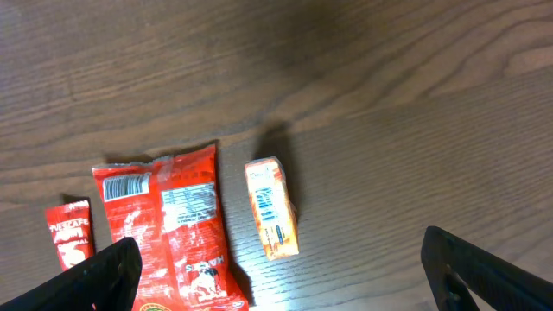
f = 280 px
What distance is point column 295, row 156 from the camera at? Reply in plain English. It's roughly 10.2 inches from the lens.
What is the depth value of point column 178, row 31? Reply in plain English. It's roughly 10.3 inches from the lens.
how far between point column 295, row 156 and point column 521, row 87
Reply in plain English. Roughly 8.5 inches in a straight line.
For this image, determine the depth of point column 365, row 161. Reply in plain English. Close to 10.1 inches.
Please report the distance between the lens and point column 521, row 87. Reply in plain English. The depth is 9.9 inches.
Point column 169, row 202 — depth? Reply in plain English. 9.1 inches, roughly.
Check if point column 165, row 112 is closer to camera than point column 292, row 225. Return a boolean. False
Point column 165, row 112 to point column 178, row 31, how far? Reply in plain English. Around 3.0 inches, point to point.
